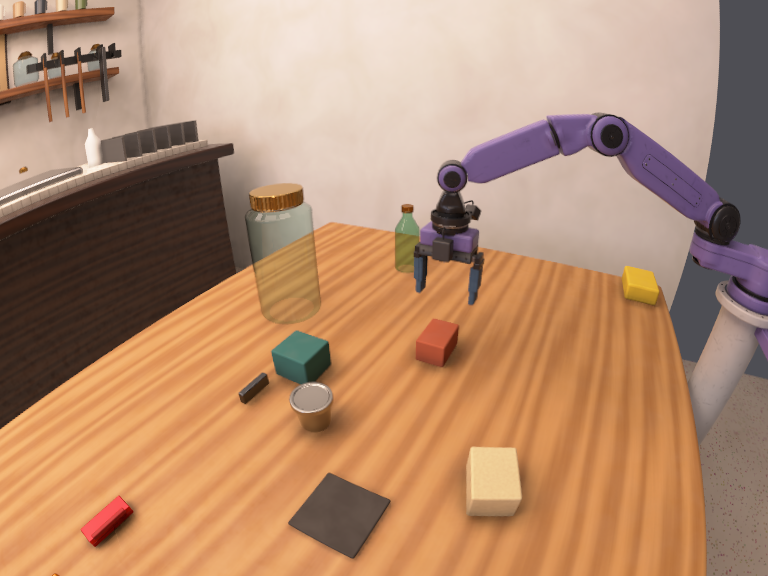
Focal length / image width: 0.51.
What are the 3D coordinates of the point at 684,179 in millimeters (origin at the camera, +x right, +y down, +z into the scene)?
(508, -184, 503)

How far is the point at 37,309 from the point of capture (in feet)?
4.192

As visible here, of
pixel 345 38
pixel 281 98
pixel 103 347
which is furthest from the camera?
pixel 281 98

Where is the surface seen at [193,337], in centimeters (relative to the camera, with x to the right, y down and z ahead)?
(-44.5, 11.6, 83.0)

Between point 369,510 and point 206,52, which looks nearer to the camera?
point 369,510

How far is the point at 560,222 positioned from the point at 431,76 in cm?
93.9

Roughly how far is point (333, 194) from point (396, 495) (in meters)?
1.987

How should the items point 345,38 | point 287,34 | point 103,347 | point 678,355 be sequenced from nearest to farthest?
point 678,355, point 103,347, point 345,38, point 287,34

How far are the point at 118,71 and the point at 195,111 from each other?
2.656 ft

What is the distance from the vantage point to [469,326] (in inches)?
33.91

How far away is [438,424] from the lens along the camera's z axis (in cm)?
61.1

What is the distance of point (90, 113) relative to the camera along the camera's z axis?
2301 mm

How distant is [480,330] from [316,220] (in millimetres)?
1768

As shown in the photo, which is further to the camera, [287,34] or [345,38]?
[287,34]

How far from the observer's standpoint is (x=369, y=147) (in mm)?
2014

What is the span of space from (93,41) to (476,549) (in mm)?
3782

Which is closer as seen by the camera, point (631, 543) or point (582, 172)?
point (631, 543)

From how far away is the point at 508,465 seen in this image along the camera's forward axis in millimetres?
474

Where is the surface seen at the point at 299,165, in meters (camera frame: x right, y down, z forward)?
(-0.522, -0.756, 2.283)

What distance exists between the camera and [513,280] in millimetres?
1054

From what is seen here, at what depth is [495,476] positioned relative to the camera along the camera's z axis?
18.09 inches

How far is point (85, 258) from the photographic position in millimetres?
1480

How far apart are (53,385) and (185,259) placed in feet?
3.430
